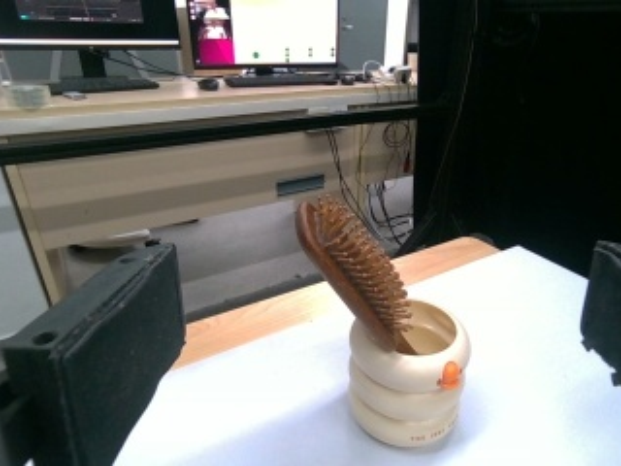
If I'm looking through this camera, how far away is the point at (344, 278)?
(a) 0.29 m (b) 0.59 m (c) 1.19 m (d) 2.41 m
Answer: (a)
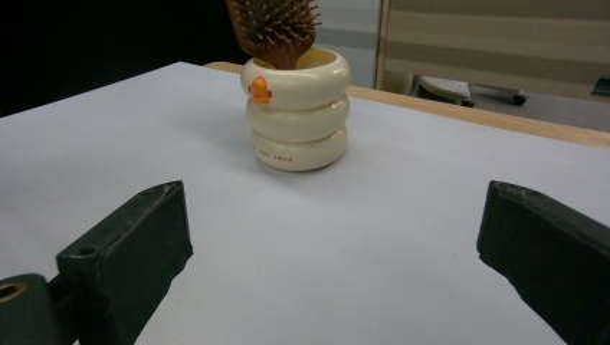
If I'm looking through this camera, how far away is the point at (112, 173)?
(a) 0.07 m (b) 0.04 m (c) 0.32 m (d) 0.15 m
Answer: (c)
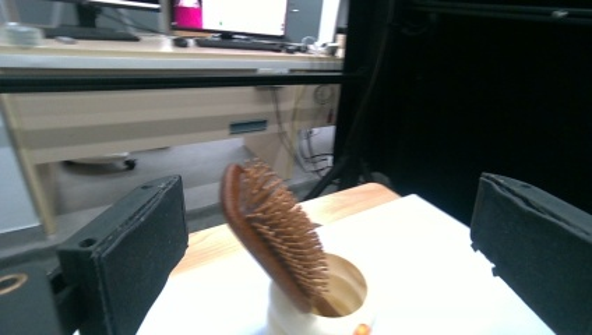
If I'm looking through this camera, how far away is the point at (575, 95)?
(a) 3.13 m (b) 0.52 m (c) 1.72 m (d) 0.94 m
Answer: (d)
